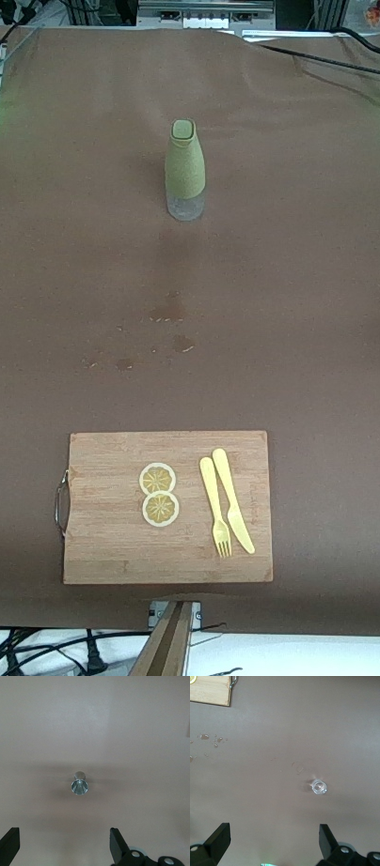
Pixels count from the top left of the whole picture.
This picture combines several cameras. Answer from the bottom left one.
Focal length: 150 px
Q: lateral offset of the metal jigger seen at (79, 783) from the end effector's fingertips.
2.0 cm right to line up with the metal jigger seen at (79, 783).
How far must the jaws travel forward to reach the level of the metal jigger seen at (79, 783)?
Approx. 27.6 cm.
